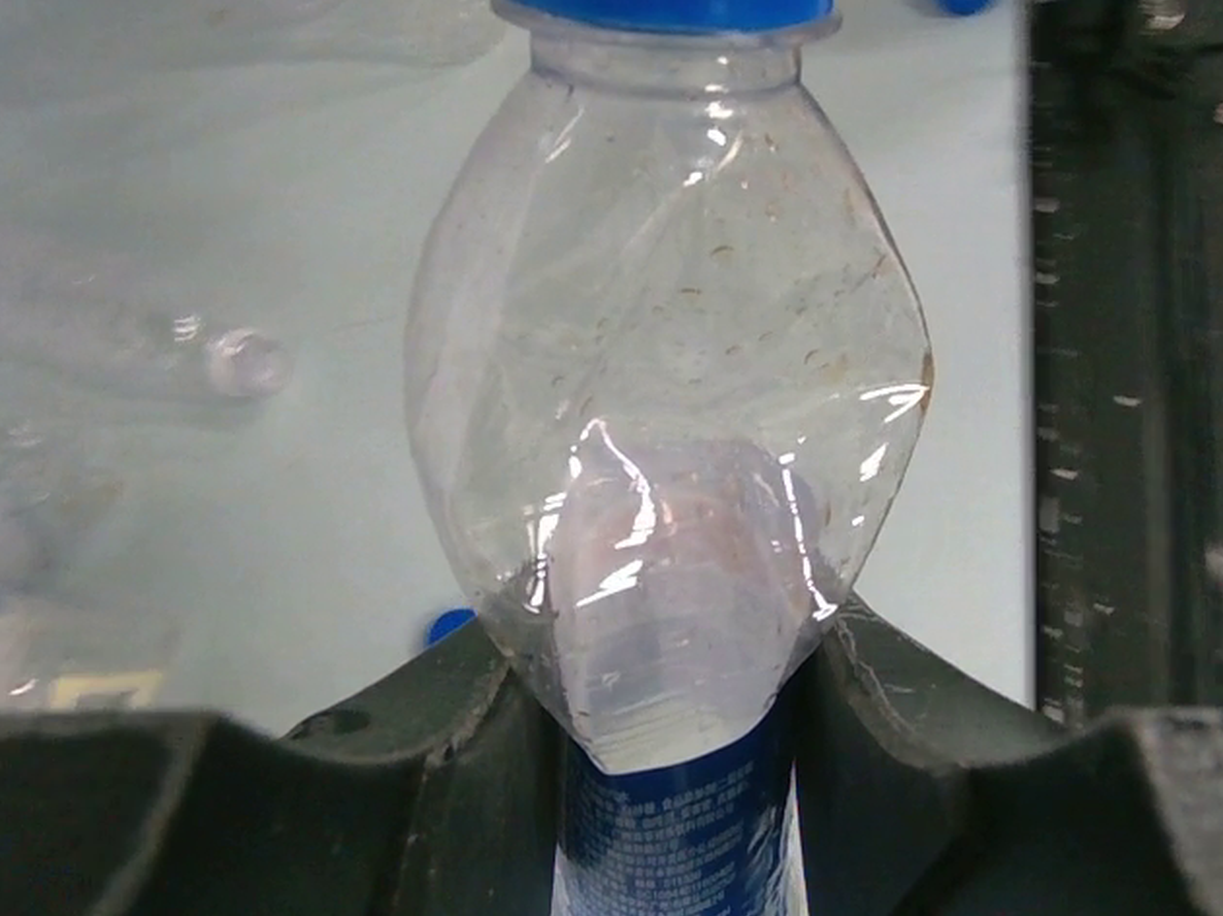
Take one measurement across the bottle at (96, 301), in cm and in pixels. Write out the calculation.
Physical size ≈ 6.7 cm
Opposite edges: (74, 373), (111, 257)
Size in the image = √((111 − 74)² + (373 − 257)²) = 122 px
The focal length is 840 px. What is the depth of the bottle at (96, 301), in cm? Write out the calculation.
Depth = focal length × physical size / size in the image = 840 × 6.7 / 122 = 46.1 cm
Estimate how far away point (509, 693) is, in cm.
8.4
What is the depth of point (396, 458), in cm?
39.9
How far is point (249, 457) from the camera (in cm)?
41.6
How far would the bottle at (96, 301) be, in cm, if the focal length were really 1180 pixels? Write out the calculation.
Depth = focal length × physical size / size in the image = 1180 × 6.7 / 122 = 64.8 cm
